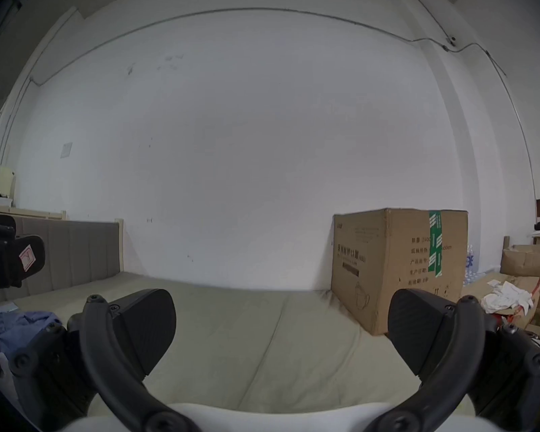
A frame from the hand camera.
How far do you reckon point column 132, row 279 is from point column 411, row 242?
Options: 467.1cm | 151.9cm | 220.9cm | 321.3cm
151.9cm
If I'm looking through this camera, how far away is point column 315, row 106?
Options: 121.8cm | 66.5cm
121.8cm
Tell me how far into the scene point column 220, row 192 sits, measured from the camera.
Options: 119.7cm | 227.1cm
119.7cm
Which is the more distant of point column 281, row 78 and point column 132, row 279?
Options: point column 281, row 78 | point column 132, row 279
point column 281, row 78
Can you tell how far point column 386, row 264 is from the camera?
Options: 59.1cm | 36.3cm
59.1cm
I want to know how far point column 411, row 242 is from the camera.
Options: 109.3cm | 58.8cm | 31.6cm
58.8cm
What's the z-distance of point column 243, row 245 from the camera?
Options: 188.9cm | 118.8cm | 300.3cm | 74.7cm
118.8cm
